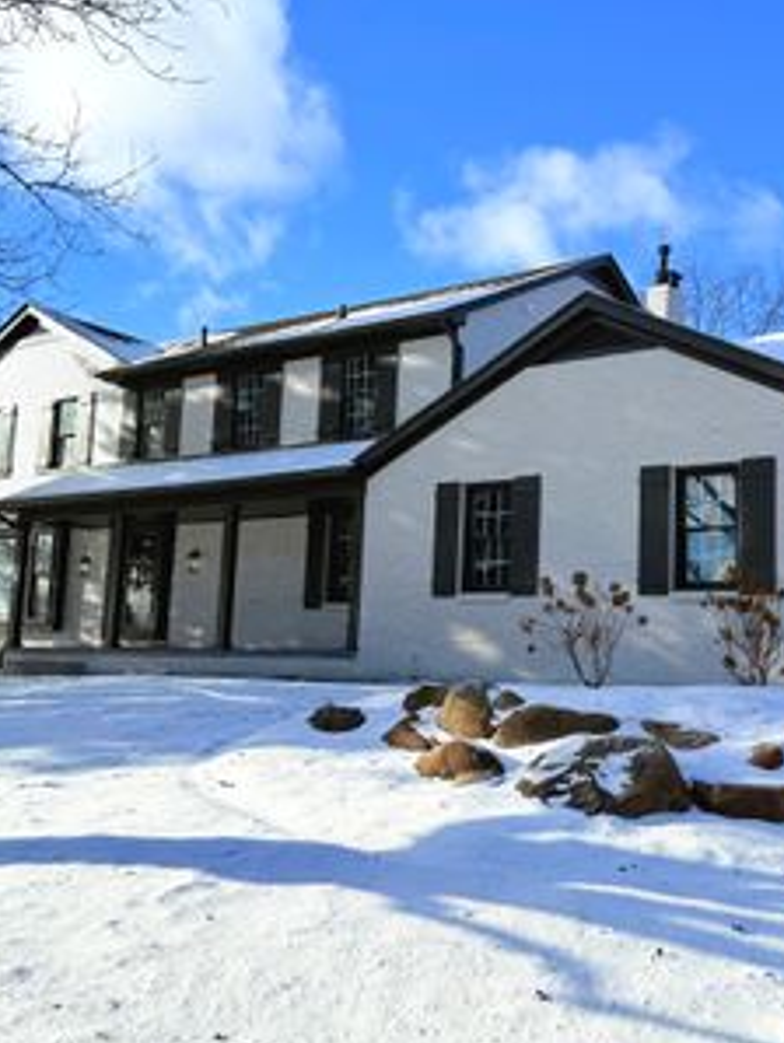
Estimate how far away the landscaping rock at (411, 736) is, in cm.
787.9
